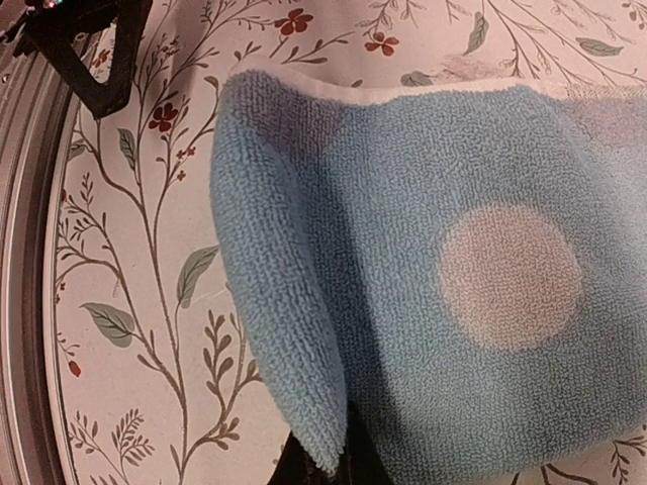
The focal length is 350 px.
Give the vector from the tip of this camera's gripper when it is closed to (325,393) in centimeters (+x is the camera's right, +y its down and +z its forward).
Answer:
(-0.1, -1.8, -2.1)

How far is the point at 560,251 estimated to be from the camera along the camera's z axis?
0.09m

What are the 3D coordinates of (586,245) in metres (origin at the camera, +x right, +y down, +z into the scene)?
(0.085, 0.002, 0.089)

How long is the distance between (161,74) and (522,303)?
186 mm

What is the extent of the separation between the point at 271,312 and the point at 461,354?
0.06 m

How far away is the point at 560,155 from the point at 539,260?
3.9 centimetres

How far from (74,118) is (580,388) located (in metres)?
0.26

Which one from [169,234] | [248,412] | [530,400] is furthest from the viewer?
[169,234]

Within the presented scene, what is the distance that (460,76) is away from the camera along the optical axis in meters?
0.12

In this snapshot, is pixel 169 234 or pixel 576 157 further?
pixel 169 234

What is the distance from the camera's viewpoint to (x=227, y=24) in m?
0.15

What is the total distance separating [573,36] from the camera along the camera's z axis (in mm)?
122

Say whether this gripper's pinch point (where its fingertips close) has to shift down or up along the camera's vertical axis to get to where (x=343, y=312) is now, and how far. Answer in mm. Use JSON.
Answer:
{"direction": "up", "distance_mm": 31}

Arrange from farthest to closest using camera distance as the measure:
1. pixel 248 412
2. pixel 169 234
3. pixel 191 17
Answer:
pixel 191 17, pixel 169 234, pixel 248 412

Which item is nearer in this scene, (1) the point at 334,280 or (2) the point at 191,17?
(1) the point at 334,280

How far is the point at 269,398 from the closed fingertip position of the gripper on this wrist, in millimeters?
22

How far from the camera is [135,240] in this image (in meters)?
0.13

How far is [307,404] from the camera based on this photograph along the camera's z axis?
0.233ft

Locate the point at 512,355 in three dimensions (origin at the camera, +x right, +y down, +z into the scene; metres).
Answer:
(0.054, 0.033, 0.086)

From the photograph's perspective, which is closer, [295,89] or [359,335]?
[359,335]

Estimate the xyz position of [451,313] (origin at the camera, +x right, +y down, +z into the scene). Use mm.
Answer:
(36, 21, 93)

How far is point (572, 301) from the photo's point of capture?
86 millimetres

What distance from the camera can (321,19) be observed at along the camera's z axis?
14.1 centimetres

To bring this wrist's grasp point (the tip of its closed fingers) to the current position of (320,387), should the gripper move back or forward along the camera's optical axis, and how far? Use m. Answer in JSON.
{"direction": "back", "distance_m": 0.020}

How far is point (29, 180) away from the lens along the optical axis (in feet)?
0.49

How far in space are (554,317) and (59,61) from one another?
211mm

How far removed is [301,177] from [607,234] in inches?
4.15
